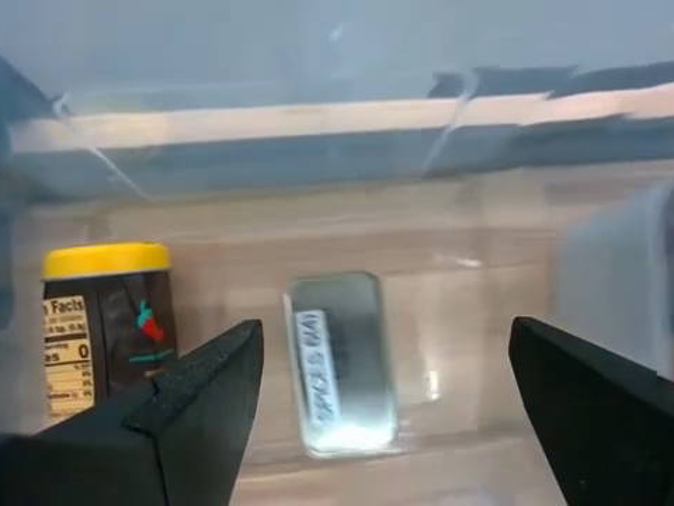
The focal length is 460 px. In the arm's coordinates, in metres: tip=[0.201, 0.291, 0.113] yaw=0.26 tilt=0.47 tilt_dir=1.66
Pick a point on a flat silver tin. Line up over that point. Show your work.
Flat silver tin: pixel (341, 361)
Spot straight below the gripper: (347, 322)
Gap right in the picture ≈ -0.003 m
Gap up in the picture ≈ -0.020 m
Picture right, in the arm's axes = (cos(yaw), sin(yaw)) = (cos(0.26), sin(0.26)) = (0.966, 0.257)
Picture up, in the arm's axes = (-sin(yaw), cos(yaw)) = (-0.257, 0.966)
Move = gap right · picture right + gap up · picture up = -0.003 · (0.966, 0.257) + (-0.020) · (-0.257, 0.966) = (0.002, -0.020) m
Goal = tip + move = (0.201, 0.291) + (0.002, -0.020) = (0.203, 0.271) m
Length of the move = √(0.002² + (-0.020)²) = 0.02010 m
Lined up before the move (within 0.02 m)? 0.02010 ≥ 0.02, so no
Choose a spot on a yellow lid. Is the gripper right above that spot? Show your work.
Yellow lid: pixel (107, 260)
Spot straight below the gripper: (347, 322)
Gap right in the picture ≈ -0.099 m
Gap up in the picture ≈ 0.026 m
Picture right, in the arm's axes = (cos(yaw), sin(yaw)) = (cos(0.26), sin(0.26)) = (0.966, 0.257)
Picture up, in the arm's axes = (-sin(yaw), cos(yaw)) = (-0.257, 0.966)
Move = gap right · picture right + gap up · picture up = -0.099 · (0.966, 0.257) + 0.026 · (-0.257, 0.966) = (-0.102, 0.000) m
Goal = tip + move = (0.201, 0.291) + (-0.102, 0.000) = (0.099, 0.291) m
Length of the move = √((-0.102)² + 0.000²) = 0.102 m
Lined up (within 0.02 m)? 0.102 ≥ 0.02, so no
